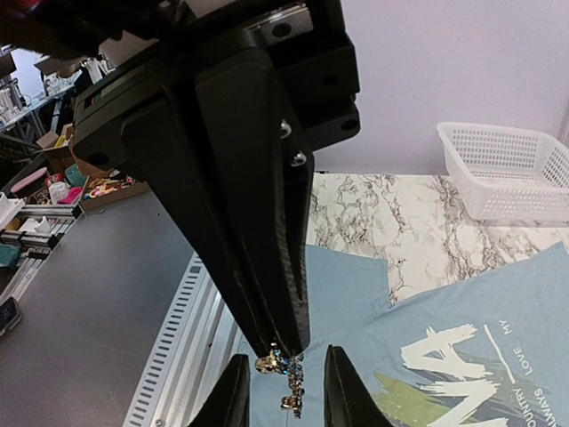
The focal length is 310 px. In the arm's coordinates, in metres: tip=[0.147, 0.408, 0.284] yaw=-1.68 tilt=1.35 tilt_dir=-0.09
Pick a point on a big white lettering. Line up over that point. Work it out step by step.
Big white lettering: pixel (437, 342)
Going straight down, the gripper lands at: (280, 366)
Gap right in the picture ~ 0.187 m
Gap up in the picture ~ 0.116 m
Picture right, in the arm's axes = (cos(yaw), sin(yaw)) = (cos(-1.68), sin(-1.68)) = (-0.109, -0.994)
Picture up, in the arm's axes = (-sin(yaw), cos(yaw)) = (0.994, -0.109)
Move = gap right * picture right + gap up * picture up = 0.187 * (-0.109, -0.994) + 0.116 * (0.994, -0.109) = (0.095, -0.199) m
Goal = tip + move = (0.147, 0.408) + (0.095, -0.199) = (0.242, 0.209) m
Length of the move = sqrt(0.095**2 + (-0.199)**2) = 0.221 m
Lined up to begin with (within 0.02 m)? 0.221 >= 0.02, so no
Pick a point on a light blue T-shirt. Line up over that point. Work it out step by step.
Light blue T-shirt: pixel (473, 351)
Going straight down, the gripper lands at: (280, 366)
Gap right in the picture ~ 0.235 m
Gap up in the picture ~ 0.090 m
Picture right, in the arm's axes = (cos(yaw), sin(yaw)) = (cos(-1.68), sin(-1.68)) = (-0.109, -0.994)
Picture up, in the arm's axes = (-sin(yaw), cos(yaw)) = (0.994, -0.109)
Move = gap right * picture right + gap up * picture up = 0.235 * (-0.109, -0.994) + 0.090 * (0.994, -0.109) = (0.064, -0.243) m
Goal = tip + move = (0.147, 0.408) + (0.064, -0.243) = (0.211, 0.165) m
Length of the move = sqrt(0.064**2 + (-0.243)**2) = 0.251 m
Lined up to begin with (within 0.02 m)? 0.251 >= 0.02, so no
